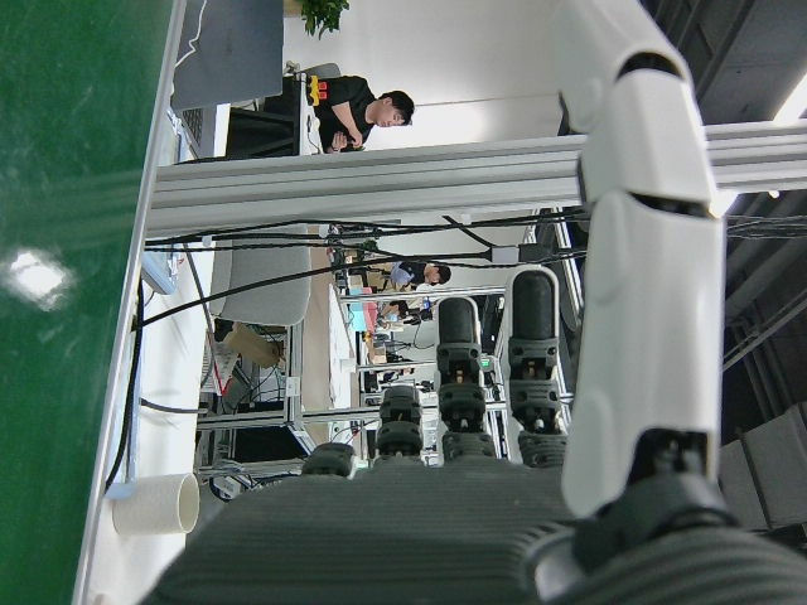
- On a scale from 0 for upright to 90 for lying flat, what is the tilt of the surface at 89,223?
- 90°
